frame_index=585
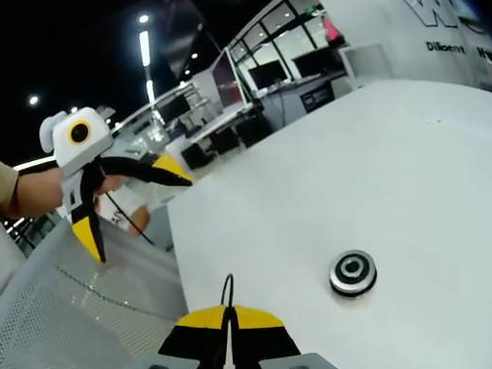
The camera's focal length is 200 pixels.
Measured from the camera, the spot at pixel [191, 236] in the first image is 0.340 m away.
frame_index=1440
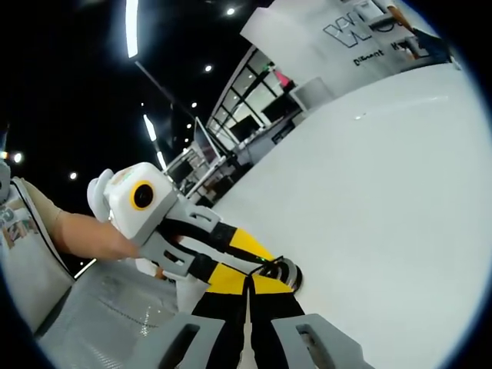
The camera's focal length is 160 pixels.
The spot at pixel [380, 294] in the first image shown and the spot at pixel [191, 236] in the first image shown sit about 0.303 m from each other.
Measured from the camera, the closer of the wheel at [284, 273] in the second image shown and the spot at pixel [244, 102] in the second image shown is the wheel at [284, 273] in the second image shown.
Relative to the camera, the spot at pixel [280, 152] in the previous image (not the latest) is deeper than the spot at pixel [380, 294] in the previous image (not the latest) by 0.369 m.
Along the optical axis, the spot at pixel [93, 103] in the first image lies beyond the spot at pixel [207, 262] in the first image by 2.647 m.
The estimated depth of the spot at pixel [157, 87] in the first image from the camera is 4.057 m.
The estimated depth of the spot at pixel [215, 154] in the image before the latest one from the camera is 3.561 m.
